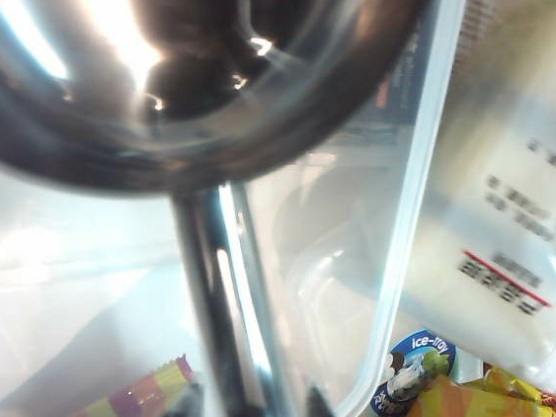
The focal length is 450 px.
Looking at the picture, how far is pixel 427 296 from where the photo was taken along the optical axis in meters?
0.127

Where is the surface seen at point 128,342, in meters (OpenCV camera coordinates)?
(-0.069, 0.062, 0.211)

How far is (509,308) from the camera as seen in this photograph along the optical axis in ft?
0.397

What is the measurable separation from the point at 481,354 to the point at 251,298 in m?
0.112

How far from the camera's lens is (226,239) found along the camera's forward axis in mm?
204

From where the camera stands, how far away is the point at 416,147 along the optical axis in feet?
0.368

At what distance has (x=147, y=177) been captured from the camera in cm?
18.3

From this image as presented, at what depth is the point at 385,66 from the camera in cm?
16.5

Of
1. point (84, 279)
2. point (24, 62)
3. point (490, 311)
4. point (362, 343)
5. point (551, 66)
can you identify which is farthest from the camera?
point (362, 343)

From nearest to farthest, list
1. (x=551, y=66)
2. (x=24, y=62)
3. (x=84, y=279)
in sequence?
(x=551, y=66)
(x=24, y=62)
(x=84, y=279)

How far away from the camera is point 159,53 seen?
167 millimetres

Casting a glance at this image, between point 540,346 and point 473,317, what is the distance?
0.020 m

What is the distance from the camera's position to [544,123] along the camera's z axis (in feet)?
0.347

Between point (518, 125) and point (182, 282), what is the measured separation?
0.156 meters

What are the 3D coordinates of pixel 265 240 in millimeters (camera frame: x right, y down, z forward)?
(-6, 16, 217)

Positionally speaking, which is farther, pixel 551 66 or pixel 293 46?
pixel 293 46

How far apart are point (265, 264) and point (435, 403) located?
0.126 m

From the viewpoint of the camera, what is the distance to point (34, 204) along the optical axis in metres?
0.174

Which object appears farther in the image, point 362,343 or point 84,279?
point 362,343

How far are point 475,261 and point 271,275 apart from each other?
0.118 meters

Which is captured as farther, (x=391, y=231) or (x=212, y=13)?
(x=212, y=13)

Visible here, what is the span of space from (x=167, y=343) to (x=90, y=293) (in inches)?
1.83

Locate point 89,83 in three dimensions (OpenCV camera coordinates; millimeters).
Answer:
(-67, -44, 163)
